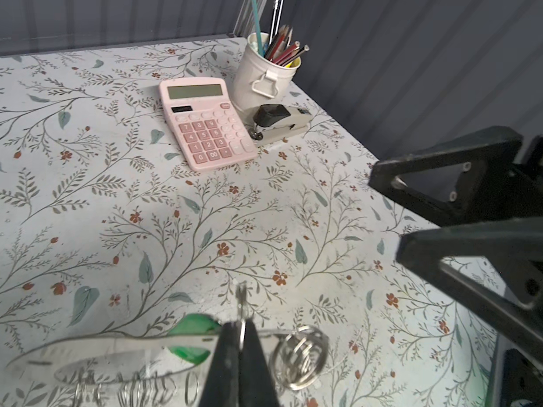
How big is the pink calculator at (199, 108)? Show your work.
True size ~ 14.8 cm
Endpoints: (184, 77), (226, 165)
Size in pixels = sqrt((226 - 184)**2 + (165 - 77)**2) = 98 px
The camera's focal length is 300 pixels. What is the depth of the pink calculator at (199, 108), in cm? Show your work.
Distance from the camera = focal length * true size / size in pixels = 300 * 14.8 / 98 = 45.3 cm
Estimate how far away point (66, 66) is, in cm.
45.1
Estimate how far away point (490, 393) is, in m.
0.354
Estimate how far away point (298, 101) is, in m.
0.635
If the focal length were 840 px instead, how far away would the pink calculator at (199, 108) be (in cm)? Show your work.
Distance from the camera = focal length * true size / size in pixels = 840 * 14.8 / 98 = 126.9 cm
